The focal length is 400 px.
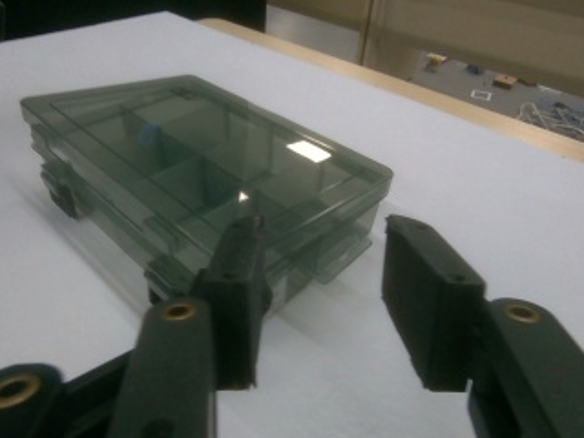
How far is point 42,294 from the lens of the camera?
0.688 ft

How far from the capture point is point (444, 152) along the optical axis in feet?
1.147

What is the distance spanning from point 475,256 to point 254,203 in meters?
0.146

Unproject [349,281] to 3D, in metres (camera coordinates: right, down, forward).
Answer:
(0.033, 0.037, 0.231)

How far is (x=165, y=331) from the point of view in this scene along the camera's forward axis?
6.6cm

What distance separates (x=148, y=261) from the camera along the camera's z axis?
0.205 metres

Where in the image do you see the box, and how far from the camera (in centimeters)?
(205,172), 24.8 centimeters

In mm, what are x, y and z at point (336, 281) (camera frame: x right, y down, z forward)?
(26, 37, 231)

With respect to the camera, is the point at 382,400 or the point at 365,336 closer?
the point at 382,400

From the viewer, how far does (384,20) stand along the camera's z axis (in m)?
1.711

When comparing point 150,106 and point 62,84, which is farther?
point 62,84

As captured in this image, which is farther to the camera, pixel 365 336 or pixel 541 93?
pixel 541 93

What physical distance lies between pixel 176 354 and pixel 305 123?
333 millimetres

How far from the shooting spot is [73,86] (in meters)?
0.399

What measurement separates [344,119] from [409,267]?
323 mm

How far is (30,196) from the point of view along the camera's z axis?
0.269 m

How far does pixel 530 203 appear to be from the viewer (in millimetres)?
300

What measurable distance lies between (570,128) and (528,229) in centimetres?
200.6
